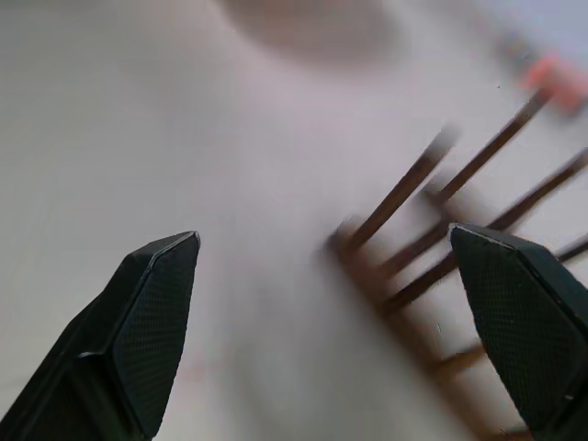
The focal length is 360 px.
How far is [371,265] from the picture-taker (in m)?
0.223

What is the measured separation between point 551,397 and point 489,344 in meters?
0.021

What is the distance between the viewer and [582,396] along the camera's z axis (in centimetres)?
5.9

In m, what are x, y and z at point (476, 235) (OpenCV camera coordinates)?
(0.048, 0.004, 0.092)

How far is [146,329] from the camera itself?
0.222 ft

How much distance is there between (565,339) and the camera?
6.1 centimetres

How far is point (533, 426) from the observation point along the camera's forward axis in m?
0.069

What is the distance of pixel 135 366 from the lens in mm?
63

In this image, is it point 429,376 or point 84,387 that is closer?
point 84,387

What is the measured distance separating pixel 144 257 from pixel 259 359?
120 mm

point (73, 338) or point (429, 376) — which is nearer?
point (73, 338)

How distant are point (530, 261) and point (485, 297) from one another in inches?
0.70

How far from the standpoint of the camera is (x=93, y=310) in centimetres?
6.3

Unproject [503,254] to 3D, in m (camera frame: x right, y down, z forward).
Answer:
(0.048, 0.008, 0.079)

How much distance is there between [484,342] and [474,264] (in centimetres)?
1.9

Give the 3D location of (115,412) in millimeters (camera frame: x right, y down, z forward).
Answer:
(-30, 33, 62)

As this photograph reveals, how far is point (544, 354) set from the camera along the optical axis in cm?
6.6

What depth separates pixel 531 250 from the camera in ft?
0.247
